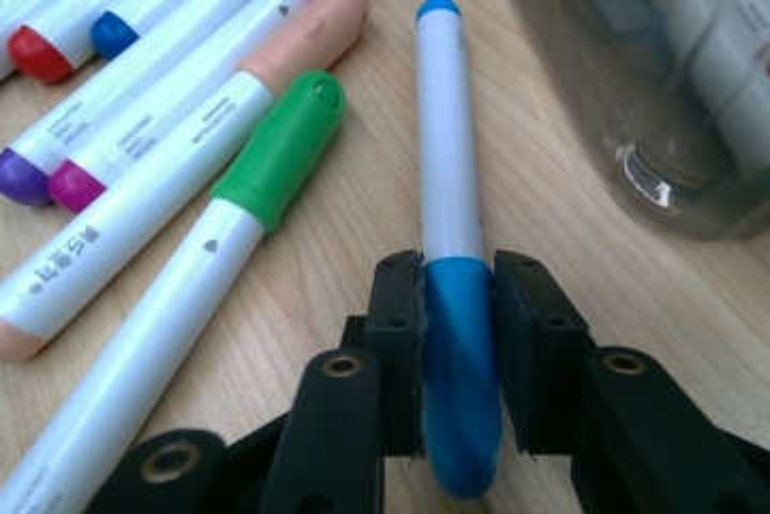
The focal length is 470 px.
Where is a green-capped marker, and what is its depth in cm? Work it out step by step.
Location: (276, 150)
Opposite edges: (257, 127), (314, 165)
Apparent span = √((314 − 257)² + (165 − 127)²) = 69 px
Physical span ≈ 1.7 cm
Depth = focal length × physical span ÷ apparent span = 470 × 1.7 ÷ 69 = 11.6 cm
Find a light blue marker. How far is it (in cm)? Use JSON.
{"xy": [450, 183], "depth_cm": 9.9}
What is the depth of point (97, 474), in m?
0.09
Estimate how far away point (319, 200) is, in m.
0.13
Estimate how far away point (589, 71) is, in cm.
14.5
